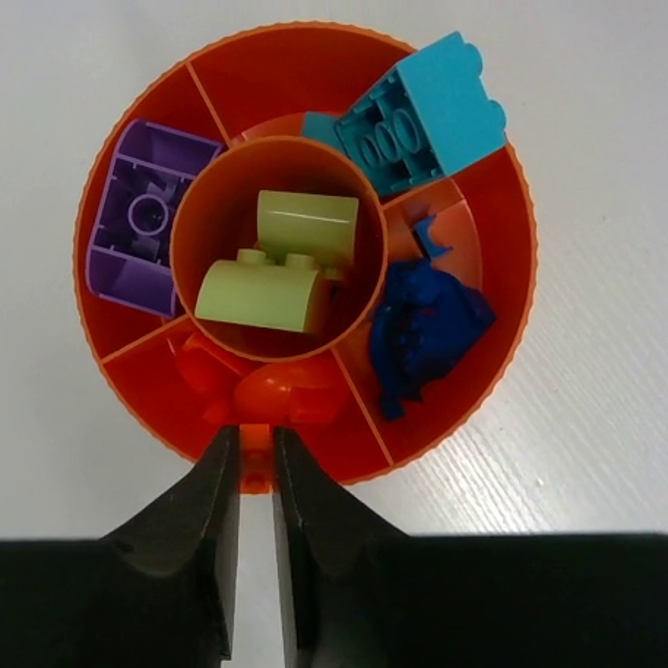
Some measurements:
Q1. i need the depth for the orange dish located at (285, 75)
I need it in centimeters.
A1. 20.1 cm

Q2. So is the orange dish located at (285, 75) left of the fingers, or right of them?
A2. Right

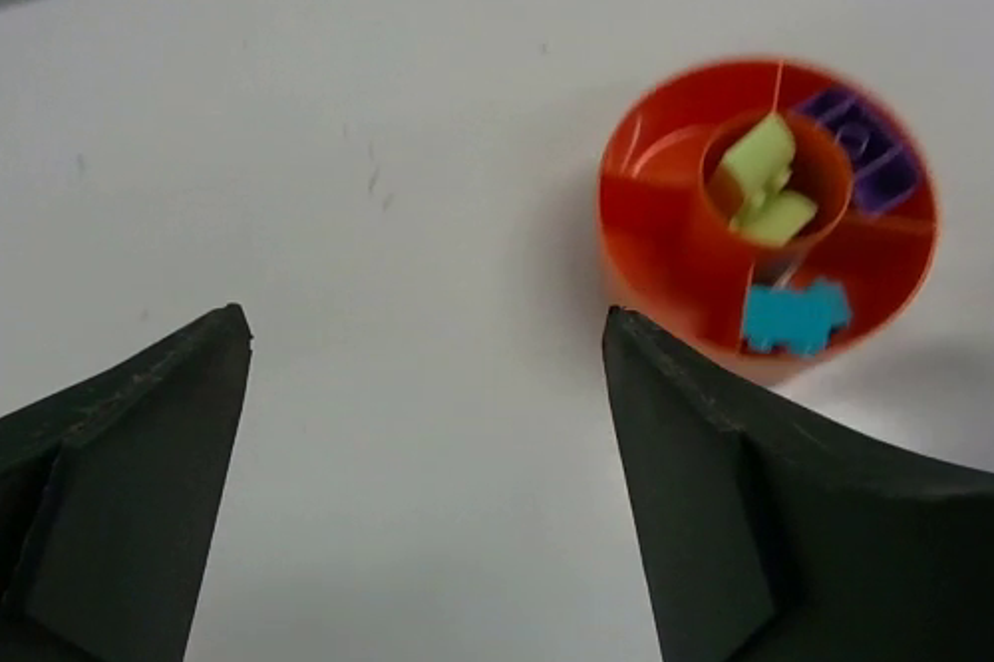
Q3. i need the depth for the cyan brick
I need it in centimeters.
A3. 30.7 cm

Q4. So is the cyan brick left of the fingers, or right of them?
A4. Right

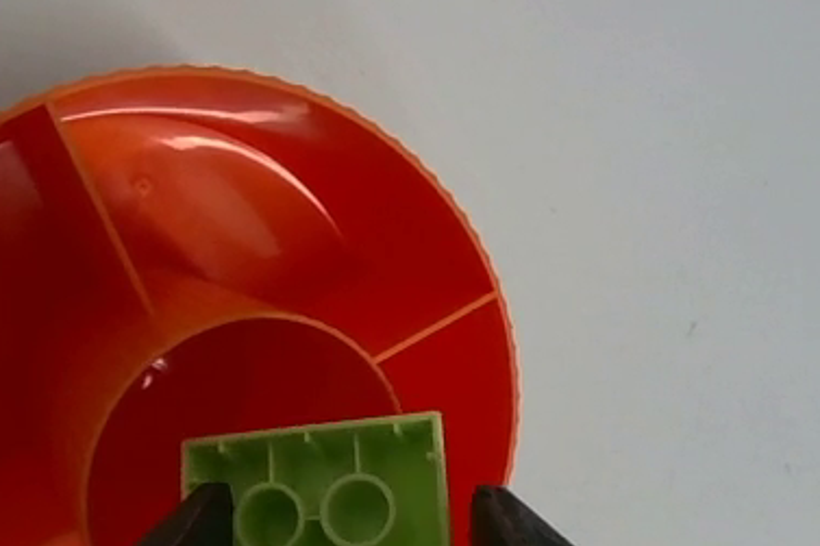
Q5. i need the depth for the lime green brick located at (318, 516)
I need it in centimeters.
A5. 13.9 cm

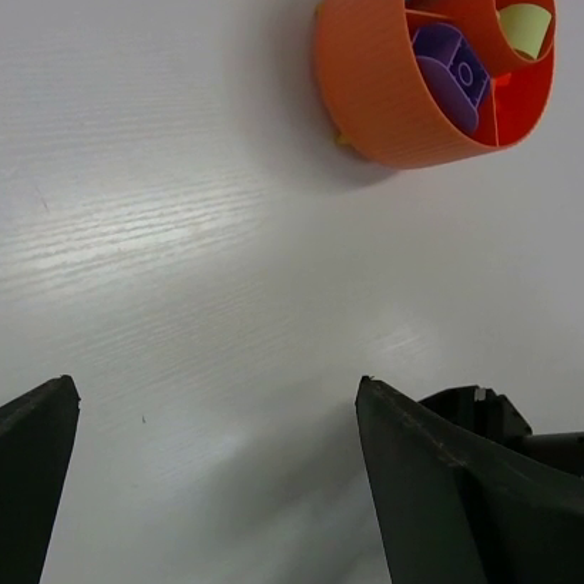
Q6. i need the depth for the orange dish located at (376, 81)
I need it in centimeters.
A6. 32.3 cm

